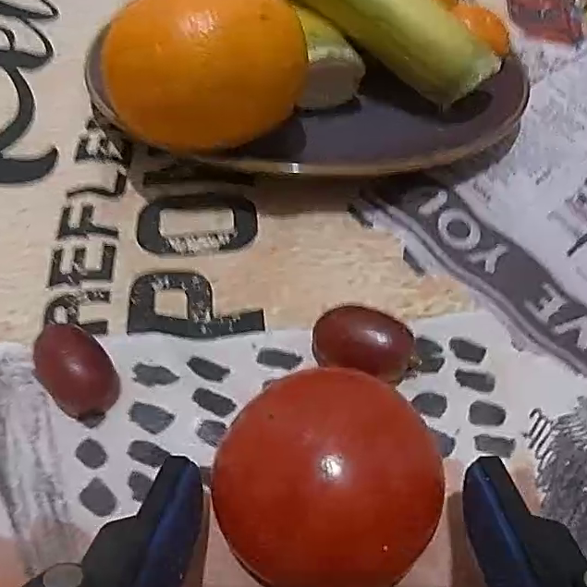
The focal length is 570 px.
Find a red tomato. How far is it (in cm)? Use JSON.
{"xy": [329, 486], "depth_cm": 9.8}
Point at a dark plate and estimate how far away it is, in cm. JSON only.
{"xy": [398, 135], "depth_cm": 21.0}
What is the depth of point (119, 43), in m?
0.15
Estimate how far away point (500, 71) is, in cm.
23.4
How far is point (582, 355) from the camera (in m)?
0.16
